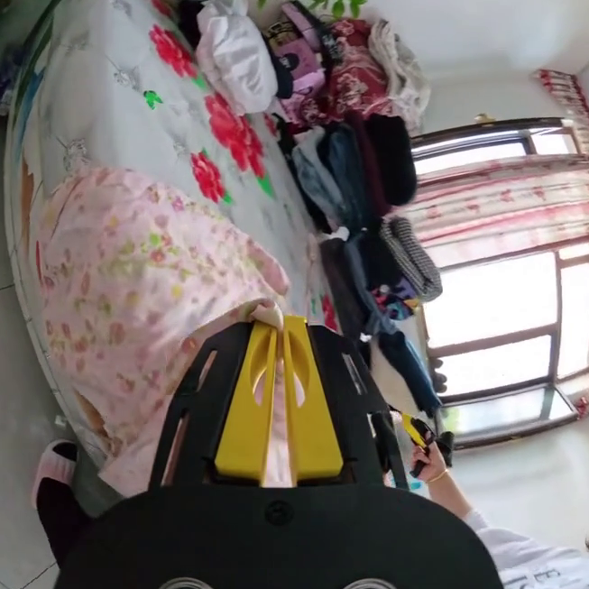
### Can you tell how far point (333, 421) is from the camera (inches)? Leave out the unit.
2.8

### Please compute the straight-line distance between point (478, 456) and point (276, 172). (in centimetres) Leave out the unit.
253.3

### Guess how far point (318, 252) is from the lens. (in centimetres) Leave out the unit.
80.3

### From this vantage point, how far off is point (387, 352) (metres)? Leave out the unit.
0.825

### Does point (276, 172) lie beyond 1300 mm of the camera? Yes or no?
No.

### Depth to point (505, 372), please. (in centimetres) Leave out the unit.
179.1

